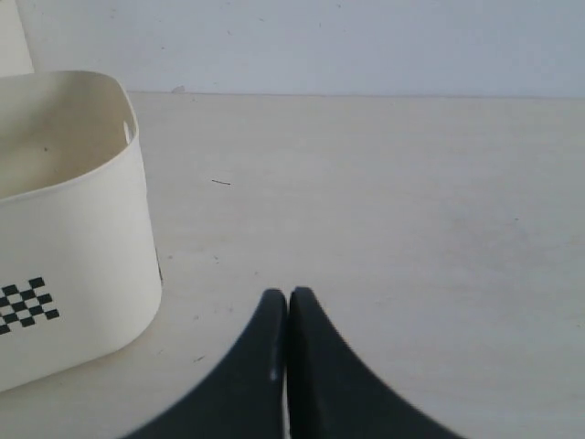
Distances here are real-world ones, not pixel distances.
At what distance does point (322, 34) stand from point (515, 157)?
0.286 meters

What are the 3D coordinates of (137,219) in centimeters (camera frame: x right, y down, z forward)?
(-9.0, 1.1, 26.5)

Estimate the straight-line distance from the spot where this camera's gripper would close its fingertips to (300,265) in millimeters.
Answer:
250

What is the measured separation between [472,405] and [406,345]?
0.052 metres

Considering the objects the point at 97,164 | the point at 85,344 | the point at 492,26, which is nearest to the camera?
the point at 85,344

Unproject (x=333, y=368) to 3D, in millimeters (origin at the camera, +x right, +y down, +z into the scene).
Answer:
(7, 29, 79)

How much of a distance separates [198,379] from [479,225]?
27.2 cm

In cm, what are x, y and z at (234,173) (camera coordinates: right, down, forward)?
(-6.1, -2.9, 48.5)

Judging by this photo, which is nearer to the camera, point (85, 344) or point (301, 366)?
point (301, 366)

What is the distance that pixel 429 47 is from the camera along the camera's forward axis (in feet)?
1.968

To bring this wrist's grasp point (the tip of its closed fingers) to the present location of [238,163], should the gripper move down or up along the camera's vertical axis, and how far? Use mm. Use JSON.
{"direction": "up", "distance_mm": 73}

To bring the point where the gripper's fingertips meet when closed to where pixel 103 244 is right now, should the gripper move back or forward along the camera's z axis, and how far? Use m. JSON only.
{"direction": "forward", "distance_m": 0.127}

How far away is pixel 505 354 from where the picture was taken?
11.81 inches

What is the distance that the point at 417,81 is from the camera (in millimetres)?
628

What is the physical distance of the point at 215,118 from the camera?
0.596m

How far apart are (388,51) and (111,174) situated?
47.2 centimetres

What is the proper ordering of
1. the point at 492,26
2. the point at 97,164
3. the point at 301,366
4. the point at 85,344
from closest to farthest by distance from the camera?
the point at 301,366
the point at 85,344
the point at 97,164
the point at 492,26

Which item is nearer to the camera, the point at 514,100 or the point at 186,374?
the point at 186,374

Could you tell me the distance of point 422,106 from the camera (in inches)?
24.02

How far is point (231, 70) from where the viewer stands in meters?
0.638

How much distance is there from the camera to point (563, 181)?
459 mm

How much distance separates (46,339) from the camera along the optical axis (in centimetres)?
27.1

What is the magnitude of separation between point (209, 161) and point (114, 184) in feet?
0.890

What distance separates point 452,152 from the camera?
1.675 feet

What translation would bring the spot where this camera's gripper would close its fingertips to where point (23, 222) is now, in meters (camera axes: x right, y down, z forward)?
(-0.127, -0.021, 0.096)

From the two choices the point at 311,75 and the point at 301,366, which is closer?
the point at 301,366

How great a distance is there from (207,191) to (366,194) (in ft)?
0.528
